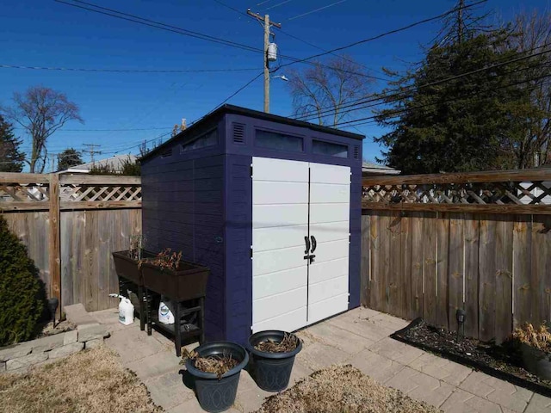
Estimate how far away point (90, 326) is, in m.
3.623
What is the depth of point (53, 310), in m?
3.914
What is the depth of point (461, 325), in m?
3.695
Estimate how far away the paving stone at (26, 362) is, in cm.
310.0
